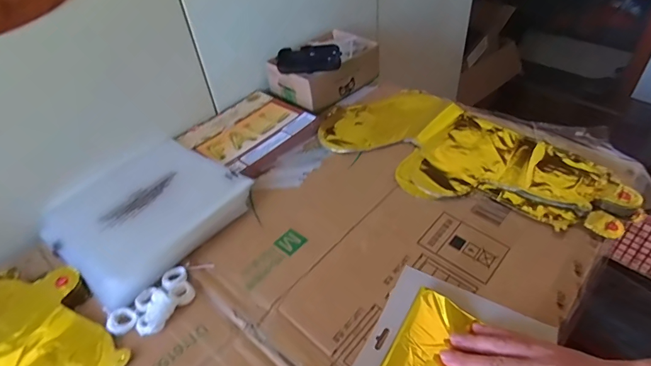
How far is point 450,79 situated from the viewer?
5.730 feet

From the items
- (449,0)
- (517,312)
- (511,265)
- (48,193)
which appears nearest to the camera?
(517,312)

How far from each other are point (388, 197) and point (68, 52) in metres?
0.539

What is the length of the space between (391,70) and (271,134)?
1.300m

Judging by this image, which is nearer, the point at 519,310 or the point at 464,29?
the point at 519,310

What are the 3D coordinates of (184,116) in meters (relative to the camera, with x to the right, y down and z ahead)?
(-0.256, -0.120, 0.714)

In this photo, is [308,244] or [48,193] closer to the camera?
[308,244]

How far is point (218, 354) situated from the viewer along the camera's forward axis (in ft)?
1.328

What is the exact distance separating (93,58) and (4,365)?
447mm

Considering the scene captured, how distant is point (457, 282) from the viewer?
452 mm

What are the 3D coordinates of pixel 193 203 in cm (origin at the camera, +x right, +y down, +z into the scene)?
(-18.0, 2.8, 53.8)

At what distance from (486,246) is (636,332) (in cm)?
36.4

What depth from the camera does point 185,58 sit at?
0.667 meters

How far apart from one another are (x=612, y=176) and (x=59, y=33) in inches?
32.77

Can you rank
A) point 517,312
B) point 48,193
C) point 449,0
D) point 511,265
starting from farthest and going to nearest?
1. point 449,0
2. point 48,193
3. point 511,265
4. point 517,312

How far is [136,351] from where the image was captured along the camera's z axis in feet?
1.363

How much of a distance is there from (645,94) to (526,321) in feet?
8.222

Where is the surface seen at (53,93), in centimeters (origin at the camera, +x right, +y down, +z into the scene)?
(-43.0, -14.2, 62.3)

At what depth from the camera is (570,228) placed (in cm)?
49.6

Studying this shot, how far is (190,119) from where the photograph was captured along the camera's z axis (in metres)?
0.719

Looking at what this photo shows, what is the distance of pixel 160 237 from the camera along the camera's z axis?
0.500 m

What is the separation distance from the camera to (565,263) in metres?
0.468
